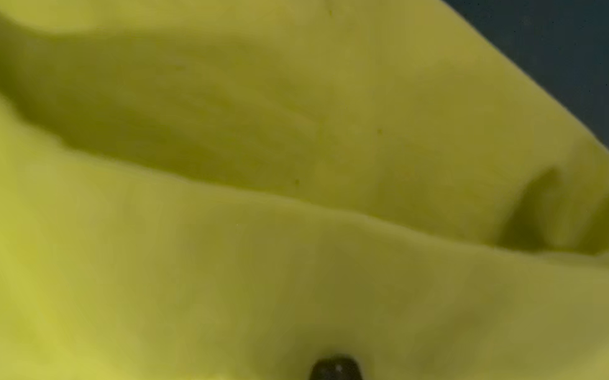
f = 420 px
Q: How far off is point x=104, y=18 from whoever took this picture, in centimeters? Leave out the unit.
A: 9.5
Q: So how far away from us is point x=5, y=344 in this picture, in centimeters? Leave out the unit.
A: 12.1
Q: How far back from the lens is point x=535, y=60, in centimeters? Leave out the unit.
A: 12.4
